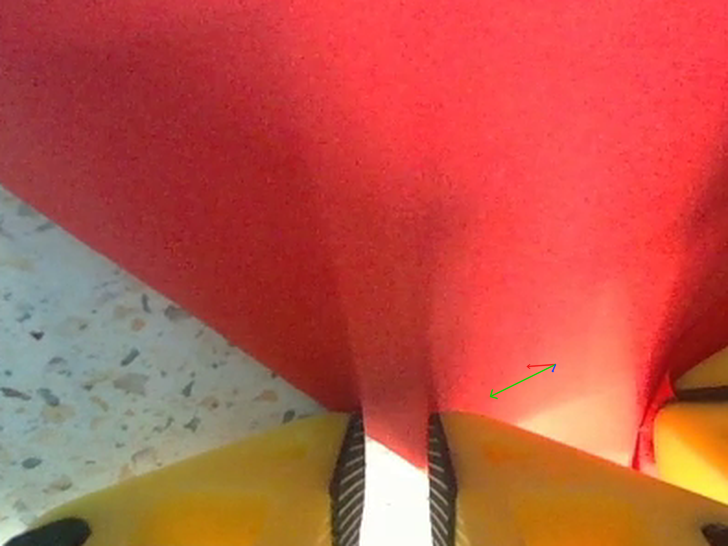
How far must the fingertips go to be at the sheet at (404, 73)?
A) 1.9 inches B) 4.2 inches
A

